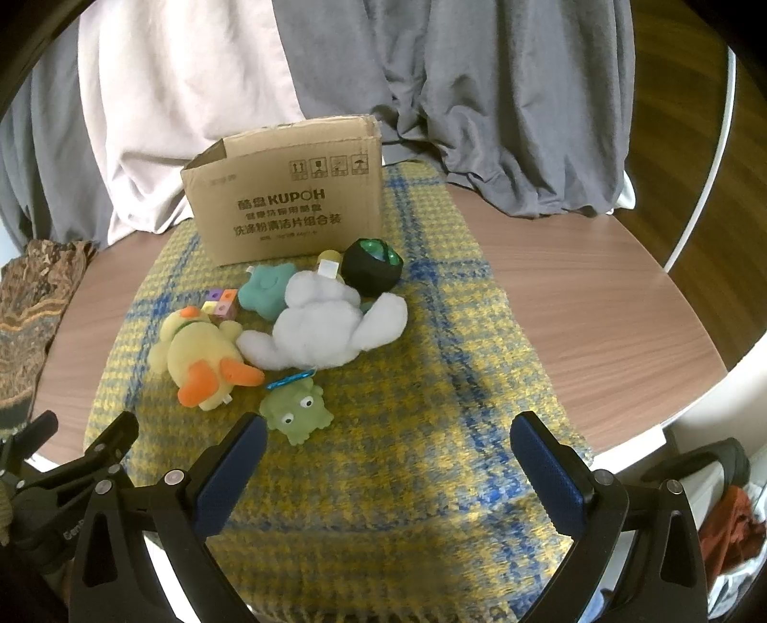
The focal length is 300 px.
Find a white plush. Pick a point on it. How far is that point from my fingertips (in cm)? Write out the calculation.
Where the fingertips would meet: at (389, 410), depth ≈ 12.9 cm
White plush: at (323, 329), depth ≈ 22.7 cm
Ahead = object depth − fingertip depth = 22.7 − 12.9 = 9.8 cm
Right of the fingertips ≈ -5.0 cm
Down from the fingertips ≈ -3.6 cm
Straight-line distance = √(ahead² + right² + down²) = √(9.8² + (-5.0)² + (-3.6)²) = 11.6 cm
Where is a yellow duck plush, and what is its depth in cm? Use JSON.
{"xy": [201, 355], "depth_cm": 20.7}
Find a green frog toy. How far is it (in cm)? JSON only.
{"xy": [294, 409], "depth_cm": 19.4}
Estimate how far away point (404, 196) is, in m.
0.474
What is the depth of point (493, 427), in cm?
22.5
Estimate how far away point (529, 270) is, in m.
0.362
